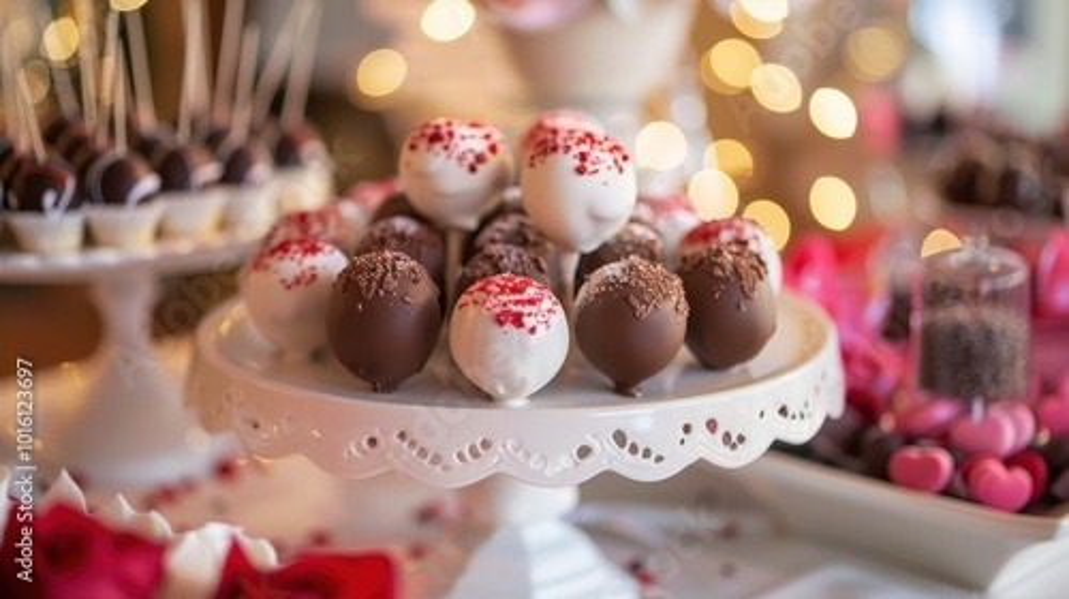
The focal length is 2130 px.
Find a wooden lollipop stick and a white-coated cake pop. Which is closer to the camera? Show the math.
Wooden lollipop stick: at (140, 71), depth ≈ 106.3 cm
White-coated cake pop: at (509, 336), depth ≈ 75.0 cm
Comparison: 75.0 < 106.3
Closer to the camera: white-coated cake pop
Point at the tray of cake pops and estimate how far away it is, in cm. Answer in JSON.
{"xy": [514, 321], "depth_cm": 75.0}
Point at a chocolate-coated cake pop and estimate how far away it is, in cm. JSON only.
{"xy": [383, 317], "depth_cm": 76.7}
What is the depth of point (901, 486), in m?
0.865
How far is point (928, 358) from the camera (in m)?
0.911
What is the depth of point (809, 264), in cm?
102.6
